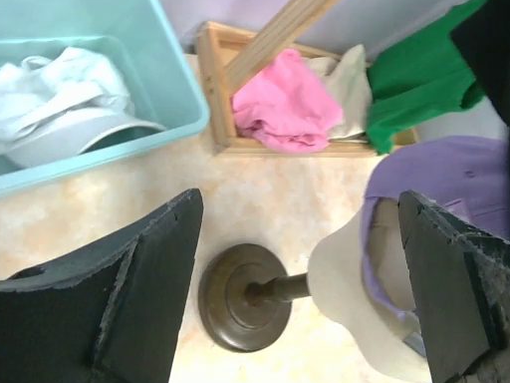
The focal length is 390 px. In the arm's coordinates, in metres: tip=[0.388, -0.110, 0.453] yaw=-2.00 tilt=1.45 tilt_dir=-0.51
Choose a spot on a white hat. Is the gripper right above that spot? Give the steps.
White hat: at (75, 124)
Going straight down, the gripper lands at: (79, 322)
Offset right in the image ≈ -0.077 m
Offset up in the image ≈ 0.197 m
Image right, in the arm's axes = (cos(yaw), sin(yaw)) = (cos(-2.00), sin(-2.00)) = (-0.416, -0.909)
Image up, in the arm's axes = (-sin(yaw), cos(yaw)) = (0.909, -0.416)
Move = offset right × image right + offset up × image up = -0.077 × (-0.416, -0.909) + 0.197 × (0.909, -0.416) = (0.211, -0.012) m
New position = tip + move = (0.388, -0.110) + (0.211, -0.012) = (0.599, -0.122) m
Distance to move = √(0.211² + (-0.012)²) = 0.211 m
Lined up (within 0.02 m)? 0.211 ≥ 0.02, so no
